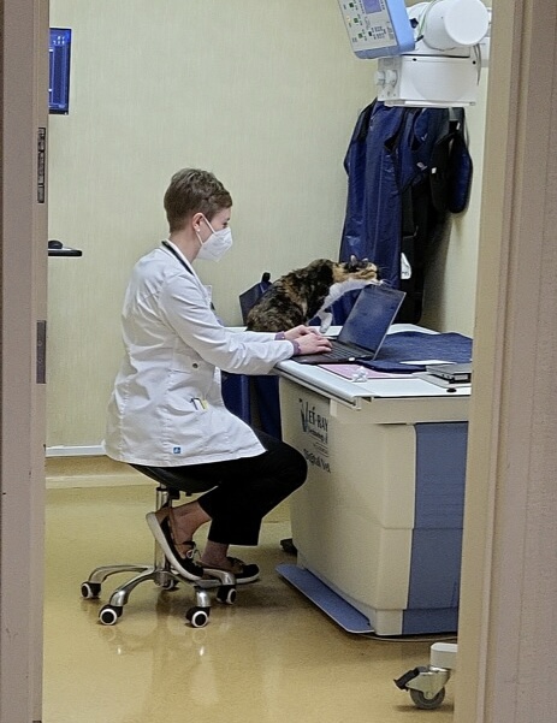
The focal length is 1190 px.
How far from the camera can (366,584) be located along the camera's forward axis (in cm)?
335

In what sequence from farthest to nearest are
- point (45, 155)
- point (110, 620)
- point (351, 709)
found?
1. point (110, 620)
2. point (351, 709)
3. point (45, 155)

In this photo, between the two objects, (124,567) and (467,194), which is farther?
(467,194)

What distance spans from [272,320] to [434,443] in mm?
918

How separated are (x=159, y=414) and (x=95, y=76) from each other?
72.0 inches

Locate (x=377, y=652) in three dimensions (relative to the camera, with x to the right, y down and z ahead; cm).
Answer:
(27, 80, 327)

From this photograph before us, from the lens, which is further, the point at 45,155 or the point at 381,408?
the point at 381,408

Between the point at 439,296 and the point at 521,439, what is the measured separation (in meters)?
2.68

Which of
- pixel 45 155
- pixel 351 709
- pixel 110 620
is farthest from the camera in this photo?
pixel 110 620

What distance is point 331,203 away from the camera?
500 cm

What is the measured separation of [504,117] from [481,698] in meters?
1.00

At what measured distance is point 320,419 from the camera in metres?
3.58

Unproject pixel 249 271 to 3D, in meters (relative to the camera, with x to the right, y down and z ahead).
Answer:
(-0.12, -0.38, 4.94)

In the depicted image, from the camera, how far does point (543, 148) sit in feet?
6.34

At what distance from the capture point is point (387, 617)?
11.0ft

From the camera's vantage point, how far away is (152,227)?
15.8ft

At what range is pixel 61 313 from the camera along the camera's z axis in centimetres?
475

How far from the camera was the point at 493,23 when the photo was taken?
6.68 ft

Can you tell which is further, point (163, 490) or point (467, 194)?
point (467, 194)

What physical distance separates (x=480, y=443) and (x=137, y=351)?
1589 mm

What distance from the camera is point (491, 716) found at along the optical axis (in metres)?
2.07

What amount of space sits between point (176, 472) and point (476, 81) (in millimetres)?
1495

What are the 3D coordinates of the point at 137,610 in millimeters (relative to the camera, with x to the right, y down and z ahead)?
(-425, 753, 3582)
